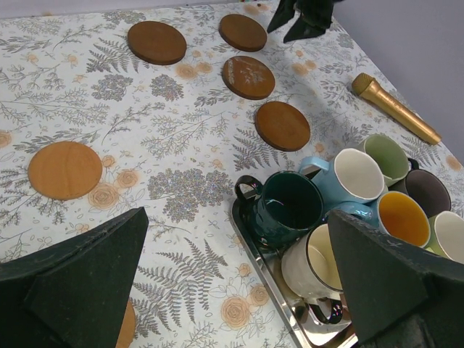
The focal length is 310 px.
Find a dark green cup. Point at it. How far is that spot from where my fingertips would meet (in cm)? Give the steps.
Where the fingertips would meet: pixel (236, 216), depth ≈ 14.9 cm
Dark green cup: pixel (287, 210), depth ≈ 48.8 cm
Ahead = object depth - fingertip depth = 48.8 - 14.9 = 33.9 cm
Right of the fingertips ≈ 7.5 cm
Down from the fingertips ≈ 3.3 cm
Straight-line distance = √(ahead² + right² + down²) = √(33.9² + 7.5² + 3.3²) = 34.9 cm
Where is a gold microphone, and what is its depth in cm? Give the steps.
Pixel: (366, 86)
Edges: (355, 79), (441, 138)
Apparent size = √((441 - 355)² + (138 - 79)²) = 104 px
True size ≈ 23.4 cm
Depth = focal length × true size / apparent size = 310 × 23.4 / 104 = 69.8 cm
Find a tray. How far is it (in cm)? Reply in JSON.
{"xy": [312, 333], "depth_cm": 42.1}
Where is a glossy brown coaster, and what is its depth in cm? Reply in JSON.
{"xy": [65, 168], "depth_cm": 42.5}
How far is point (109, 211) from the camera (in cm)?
42.1
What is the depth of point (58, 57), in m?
0.513
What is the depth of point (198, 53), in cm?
62.0
